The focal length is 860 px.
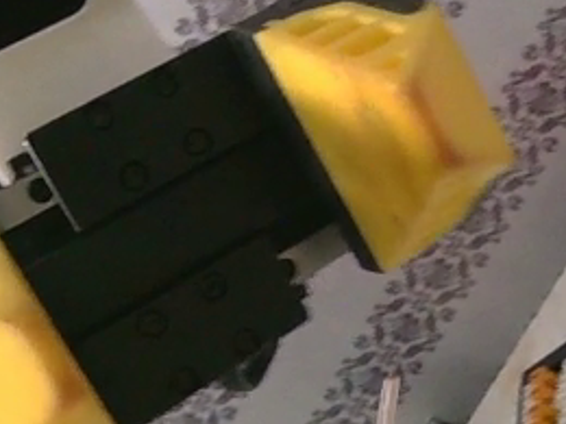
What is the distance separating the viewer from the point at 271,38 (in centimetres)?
17.6

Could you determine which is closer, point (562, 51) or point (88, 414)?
point (88, 414)

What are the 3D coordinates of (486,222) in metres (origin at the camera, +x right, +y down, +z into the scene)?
(0.181, 0.010, 0.752)

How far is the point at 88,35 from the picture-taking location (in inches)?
7.68

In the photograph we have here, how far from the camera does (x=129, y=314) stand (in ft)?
0.629

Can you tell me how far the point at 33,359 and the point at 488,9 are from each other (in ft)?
2.148

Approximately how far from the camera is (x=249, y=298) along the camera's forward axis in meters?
0.198

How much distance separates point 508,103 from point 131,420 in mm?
597

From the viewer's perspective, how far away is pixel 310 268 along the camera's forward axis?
21.4 cm

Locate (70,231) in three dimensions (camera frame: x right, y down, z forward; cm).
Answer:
(-4.8, 0.4, 19.6)

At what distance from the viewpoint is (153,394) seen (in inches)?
7.61

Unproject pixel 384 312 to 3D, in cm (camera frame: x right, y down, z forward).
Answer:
(9.2, 9.1, 77.1)

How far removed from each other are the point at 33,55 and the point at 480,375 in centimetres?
66.7

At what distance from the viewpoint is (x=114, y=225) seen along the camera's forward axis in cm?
19.1

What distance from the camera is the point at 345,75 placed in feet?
0.481

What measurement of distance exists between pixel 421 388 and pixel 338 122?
2.182 feet

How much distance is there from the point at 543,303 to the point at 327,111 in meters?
0.576

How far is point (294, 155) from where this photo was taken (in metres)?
0.199

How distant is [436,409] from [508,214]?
19.7cm
